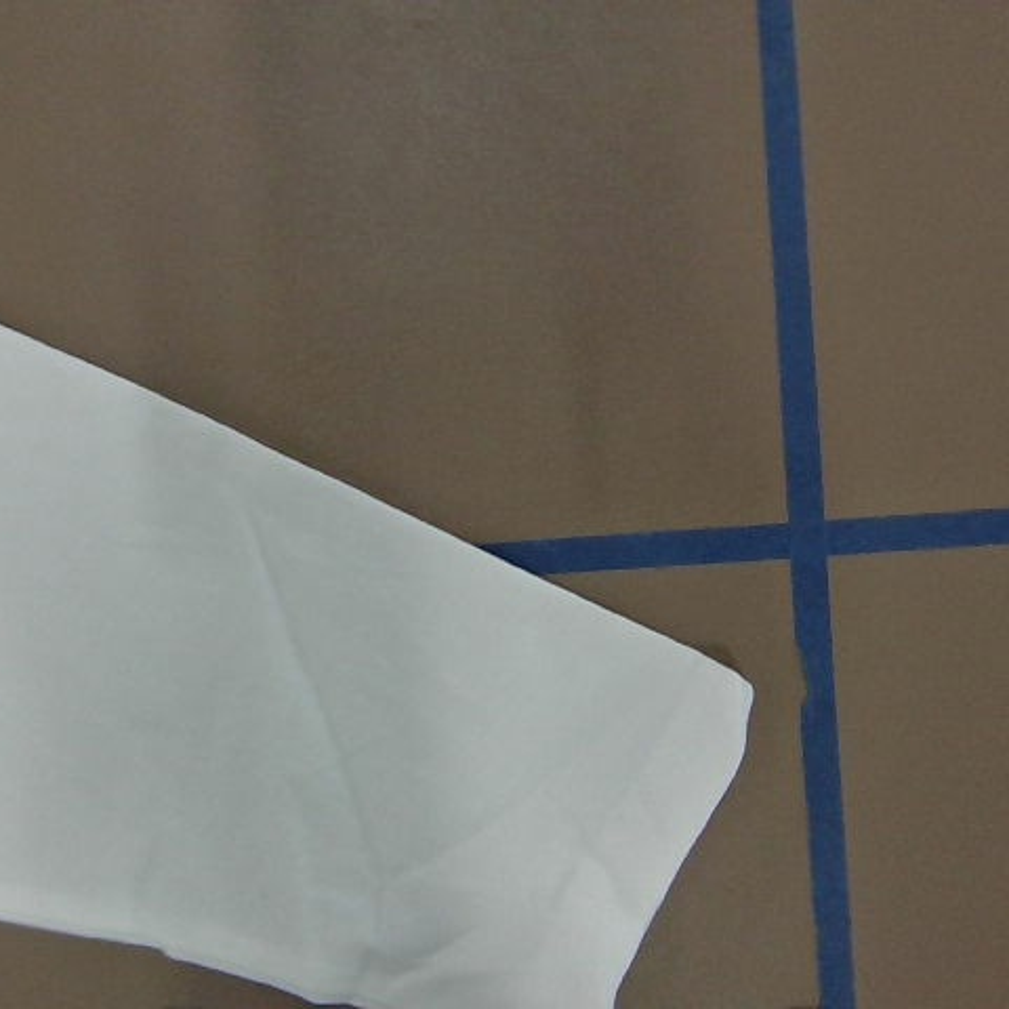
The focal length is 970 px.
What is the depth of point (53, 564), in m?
0.282
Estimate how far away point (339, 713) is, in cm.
27.6
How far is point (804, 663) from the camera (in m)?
0.271
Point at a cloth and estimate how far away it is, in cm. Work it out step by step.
Location: (89, 667)
Edges: (43, 925), (254, 444)
Apparent span = sqrt((254 - 43)^2 + (925 - 444)^2) = 525 px
Real span: about 15.2 cm
Distance from the camera = focal length * real span / apparent span = 970 * 15.2 / 525 = 28.1 cm
